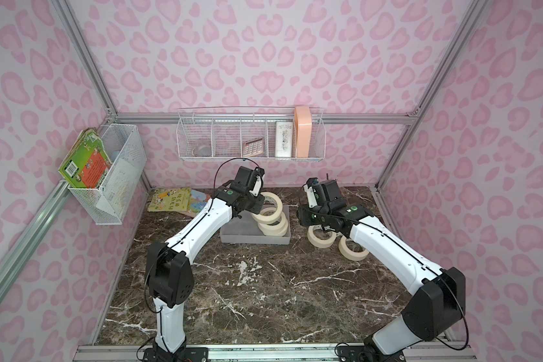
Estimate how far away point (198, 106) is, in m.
0.955
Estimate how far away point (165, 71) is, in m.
0.861
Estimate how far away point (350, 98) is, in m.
0.938
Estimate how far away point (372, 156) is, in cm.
114.7
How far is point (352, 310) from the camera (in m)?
0.850
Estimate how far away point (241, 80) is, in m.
0.889
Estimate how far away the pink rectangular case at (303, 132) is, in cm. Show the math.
Edges: (303, 106), (303, 157)
True size ≈ 18.1 cm
Size in pixels = 157 − 106 = 51 px
Focal length ≈ 240 px
Distance = focal length × true size / size in pixels = 240 × 18.1 / 51 = 85.2 cm
